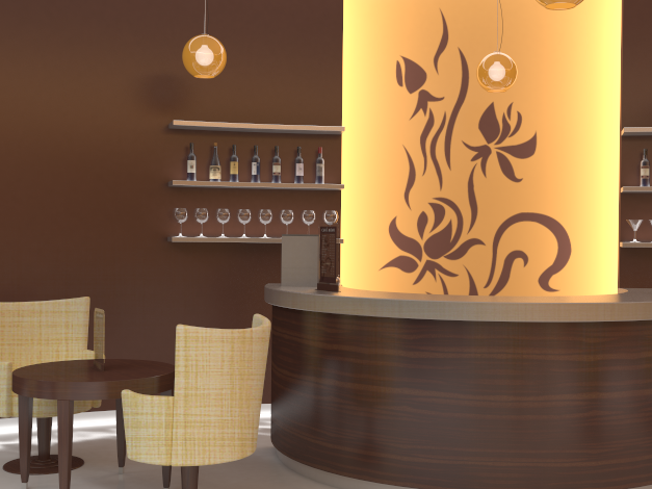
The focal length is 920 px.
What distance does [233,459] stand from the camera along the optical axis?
443cm

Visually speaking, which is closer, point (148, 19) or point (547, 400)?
point (547, 400)

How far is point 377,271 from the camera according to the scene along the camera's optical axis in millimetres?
8117

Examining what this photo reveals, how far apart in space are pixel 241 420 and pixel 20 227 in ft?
9.94

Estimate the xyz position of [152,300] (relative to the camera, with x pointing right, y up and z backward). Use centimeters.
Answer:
(-133, -42, -708)

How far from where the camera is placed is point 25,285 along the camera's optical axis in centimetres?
671

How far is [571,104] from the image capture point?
7928 millimetres

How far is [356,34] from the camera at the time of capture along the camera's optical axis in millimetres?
8116

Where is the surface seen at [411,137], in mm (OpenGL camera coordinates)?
(749, 936, -8076)

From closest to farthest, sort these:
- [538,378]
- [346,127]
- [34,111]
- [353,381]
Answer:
[538,378] → [353,381] → [34,111] → [346,127]

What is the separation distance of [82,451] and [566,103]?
4852mm

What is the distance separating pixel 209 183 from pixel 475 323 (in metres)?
2.83

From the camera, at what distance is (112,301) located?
6974mm

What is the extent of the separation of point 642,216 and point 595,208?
815 millimetres

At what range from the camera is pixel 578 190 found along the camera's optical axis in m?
7.93

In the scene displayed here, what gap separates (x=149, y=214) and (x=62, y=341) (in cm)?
138

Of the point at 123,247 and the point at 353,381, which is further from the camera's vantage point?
the point at 123,247

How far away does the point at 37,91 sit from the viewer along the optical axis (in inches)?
265

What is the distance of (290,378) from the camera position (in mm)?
5579

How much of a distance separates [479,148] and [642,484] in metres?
3.73

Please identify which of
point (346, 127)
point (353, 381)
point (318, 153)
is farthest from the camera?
point (346, 127)

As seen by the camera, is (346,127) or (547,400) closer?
(547,400)

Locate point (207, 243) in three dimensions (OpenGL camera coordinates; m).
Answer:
(-0.92, 0.00, -7.20)
